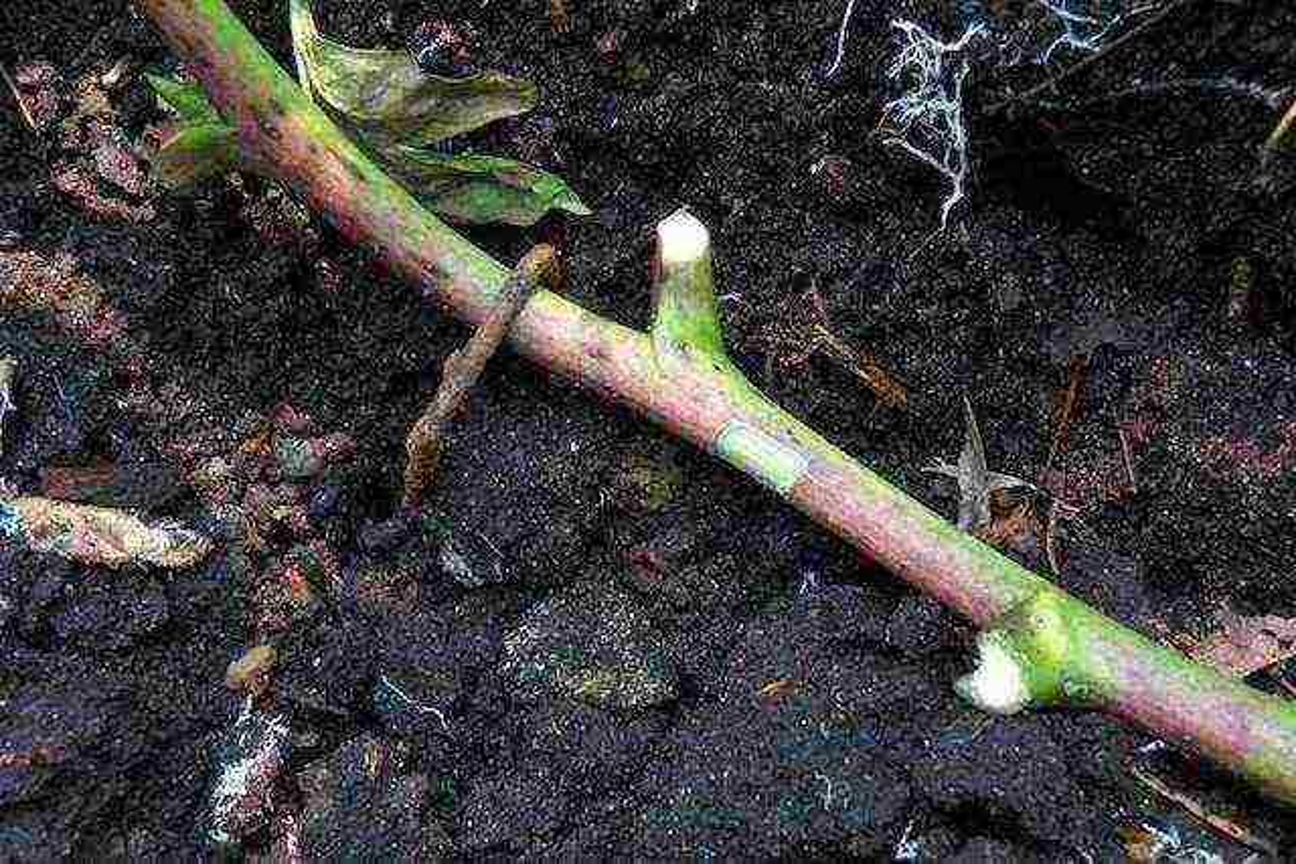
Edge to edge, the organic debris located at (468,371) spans 0.6 cm.
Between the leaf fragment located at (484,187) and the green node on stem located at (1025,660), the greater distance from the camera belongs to the leaf fragment.
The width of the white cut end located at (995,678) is 1.0 cm.
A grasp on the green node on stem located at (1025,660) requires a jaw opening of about 1.6 cm.
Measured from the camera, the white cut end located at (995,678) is 26.0 cm away.
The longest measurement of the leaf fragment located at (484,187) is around 3.4 cm.
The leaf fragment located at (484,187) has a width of 1.1 cm.
